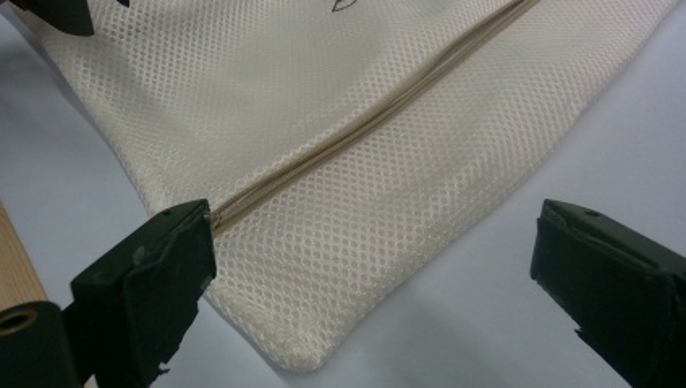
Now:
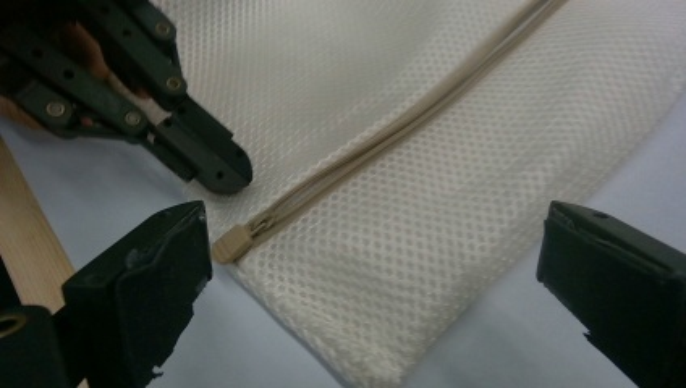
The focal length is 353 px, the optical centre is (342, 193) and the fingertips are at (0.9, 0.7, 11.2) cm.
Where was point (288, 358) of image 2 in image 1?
[225, 344]
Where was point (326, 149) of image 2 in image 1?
[270, 158]
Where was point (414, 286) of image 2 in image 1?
[338, 278]
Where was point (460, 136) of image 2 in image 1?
[391, 149]
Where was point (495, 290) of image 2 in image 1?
[416, 281]
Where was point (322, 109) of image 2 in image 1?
[272, 124]
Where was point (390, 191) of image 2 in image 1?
[324, 196]
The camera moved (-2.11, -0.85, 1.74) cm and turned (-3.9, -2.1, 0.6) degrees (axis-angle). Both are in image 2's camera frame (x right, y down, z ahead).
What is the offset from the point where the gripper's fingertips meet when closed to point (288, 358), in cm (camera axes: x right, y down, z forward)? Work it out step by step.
Match in image 1: (225, 344)
Lens distortion: small
Corrected for the turn = (225, 344) rotated by (3.9, 2.1, -0.6) degrees = (243, 316)
Disparity in x = 243 − 288 = -45 px
Pixels from centre = 243 − 342 = -99 px
Depth = (focal length × move right − pixels from centre × move ahead) / disparity = (353 × (-2.11) − (-99) × 1.74) / (-45) = (-744.83 − (-172.26)) / (-45) = -572.57 / (-45) = 12.7 cm
Right of the camera = (x − centre x) × depth / focal length = (288 − 342) × 12.7 / 353 = -1.9 cm
Down from the camera = (y − centre y) × depth / focal length = (358 − 193) × 12.7 / 353 = 5.9 cm
From the fingertips = (right, down, depth) − fingertips = (-1.9, 5.9, 12.7) − (0.9, 0.7, 11.2) = (-2.8, 5.2, 1.5) cm
Between the fingers? no
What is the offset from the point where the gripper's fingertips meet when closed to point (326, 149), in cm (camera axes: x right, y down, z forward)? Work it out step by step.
Match in image 1: (270, 158)
Lens distortion: small
Corrected for the turn = (270, 158) rotated by (3.9, 2.1, -0.6) degrees = (282, 135)
Disparity in x = 282 − 326 = -44 px
Pixels from centre = 282 − 342 = -60 px
Depth = (focal length × move right − pixels from centre × move ahead) / disparity = (353 × (-2.11) − (-60) × 1.74) / (-44) = (-744.83 − (-104.4)) / (-44) = -640.43 / (-44) = 14.6 cm
Right of the camera = (x − centre x) × depth / focal length = (326 − 342) × 14.6 / 353 = -0.7 cm
Down from the camera = (y − centre y) × depth / focal length = (149 − 193) × 14.6 / 353 = -1.8 cm
From the fingertips = (right, down, depth) − fingertips = (-0.7, -1.8, 14.6) − (0.9, 0.7, 11.2) = (-1.6, -2.5, 3.4) cm
Between the fingers? no
